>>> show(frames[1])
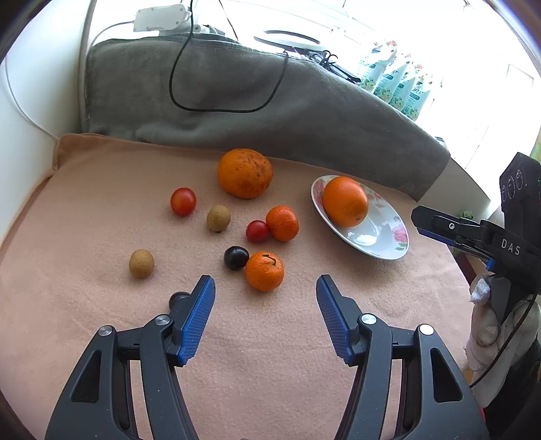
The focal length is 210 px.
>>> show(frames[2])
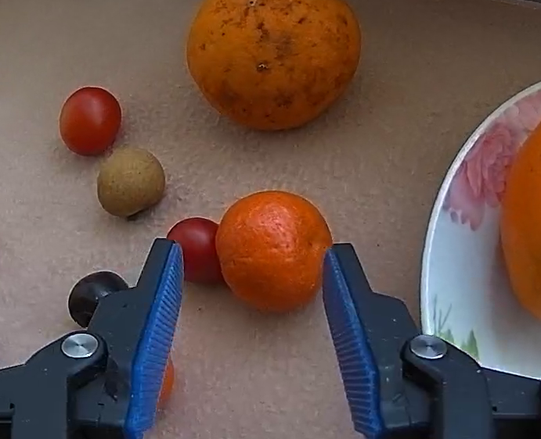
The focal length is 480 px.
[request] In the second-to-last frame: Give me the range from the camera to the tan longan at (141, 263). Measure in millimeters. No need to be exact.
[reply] Roughly 154 mm.
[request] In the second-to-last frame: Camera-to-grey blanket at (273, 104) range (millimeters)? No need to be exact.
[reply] 278 mm.
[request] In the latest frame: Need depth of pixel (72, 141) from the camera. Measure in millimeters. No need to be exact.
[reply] Approximately 211 mm.
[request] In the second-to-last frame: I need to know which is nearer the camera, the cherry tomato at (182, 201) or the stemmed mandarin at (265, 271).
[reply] The stemmed mandarin is closer.
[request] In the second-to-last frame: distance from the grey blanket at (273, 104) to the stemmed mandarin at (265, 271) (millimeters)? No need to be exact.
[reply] Around 246 mm.
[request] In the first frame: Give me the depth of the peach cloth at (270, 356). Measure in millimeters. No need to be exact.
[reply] 145 mm or so.
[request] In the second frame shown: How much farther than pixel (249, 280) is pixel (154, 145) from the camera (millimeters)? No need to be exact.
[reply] The gap is 65 mm.
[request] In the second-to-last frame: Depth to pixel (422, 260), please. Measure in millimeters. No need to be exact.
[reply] It's roughly 299 mm from the lens.
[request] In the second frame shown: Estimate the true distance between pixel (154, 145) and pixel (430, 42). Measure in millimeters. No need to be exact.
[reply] Looks like 140 mm.
